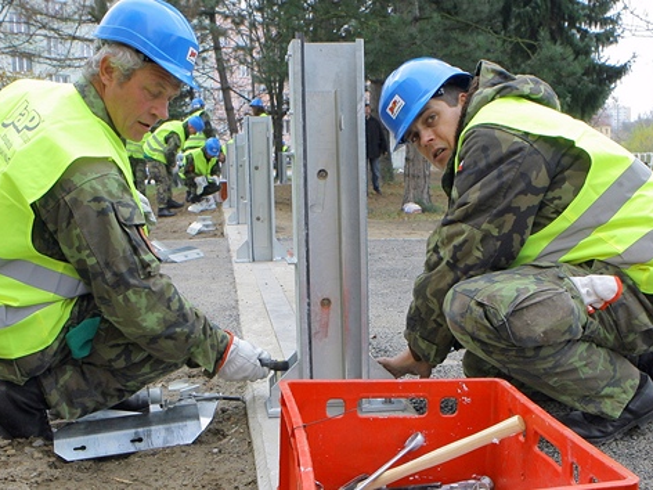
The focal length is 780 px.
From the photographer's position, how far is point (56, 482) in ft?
8.03

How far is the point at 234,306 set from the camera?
5184mm

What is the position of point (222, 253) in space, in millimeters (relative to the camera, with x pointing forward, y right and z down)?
(8043, -1078, 93)

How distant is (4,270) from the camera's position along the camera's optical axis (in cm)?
248

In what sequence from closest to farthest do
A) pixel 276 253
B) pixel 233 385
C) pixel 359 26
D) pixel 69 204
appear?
pixel 69 204, pixel 233 385, pixel 276 253, pixel 359 26

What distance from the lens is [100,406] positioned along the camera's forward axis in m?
2.81

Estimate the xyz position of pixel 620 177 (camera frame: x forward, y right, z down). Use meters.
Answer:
(2.59, 0.97, -0.22)

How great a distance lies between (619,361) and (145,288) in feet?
5.12

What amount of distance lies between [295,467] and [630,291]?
4.60 feet

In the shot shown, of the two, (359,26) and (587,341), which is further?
(359,26)

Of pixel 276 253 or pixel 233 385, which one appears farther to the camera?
pixel 276 253

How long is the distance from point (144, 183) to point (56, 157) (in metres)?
10.9

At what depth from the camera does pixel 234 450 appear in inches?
108

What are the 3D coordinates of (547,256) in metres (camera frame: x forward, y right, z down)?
(2.66, 0.75, 0.04)

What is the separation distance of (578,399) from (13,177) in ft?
6.31

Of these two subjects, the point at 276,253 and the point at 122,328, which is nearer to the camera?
the point at 122,328

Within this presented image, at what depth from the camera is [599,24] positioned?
52.0 ft

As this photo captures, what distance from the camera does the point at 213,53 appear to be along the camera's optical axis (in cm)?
2606

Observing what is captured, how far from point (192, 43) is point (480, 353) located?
142cm

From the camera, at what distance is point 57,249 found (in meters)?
2.53

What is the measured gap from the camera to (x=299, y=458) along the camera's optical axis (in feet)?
5.30

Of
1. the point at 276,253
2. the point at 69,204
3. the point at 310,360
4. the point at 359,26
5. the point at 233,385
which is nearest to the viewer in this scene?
the point at 69,204

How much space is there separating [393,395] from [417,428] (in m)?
0.17
